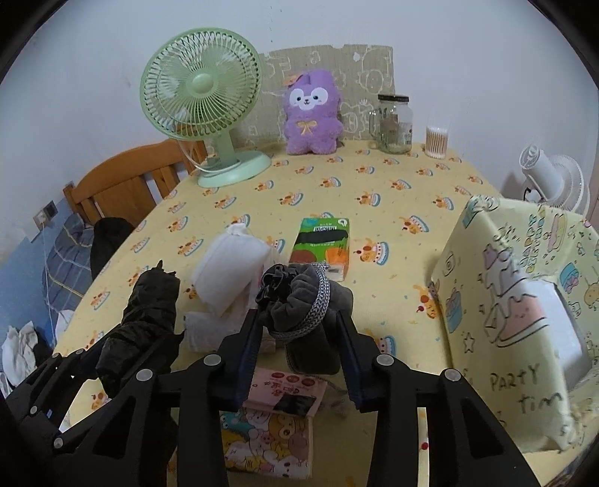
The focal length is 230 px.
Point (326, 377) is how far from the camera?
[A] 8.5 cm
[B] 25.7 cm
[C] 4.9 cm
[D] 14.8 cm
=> [D] 14.8 cm
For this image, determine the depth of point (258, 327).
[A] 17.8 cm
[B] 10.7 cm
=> [B] 10.7 cm
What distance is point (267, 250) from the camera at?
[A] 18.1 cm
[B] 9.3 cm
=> [A] 18.1 cm
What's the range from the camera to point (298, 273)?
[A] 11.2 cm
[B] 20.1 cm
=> [A] 11.2 cm
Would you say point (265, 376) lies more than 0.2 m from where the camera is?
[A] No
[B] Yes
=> [A] No
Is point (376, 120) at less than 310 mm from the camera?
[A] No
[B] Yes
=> [A] No
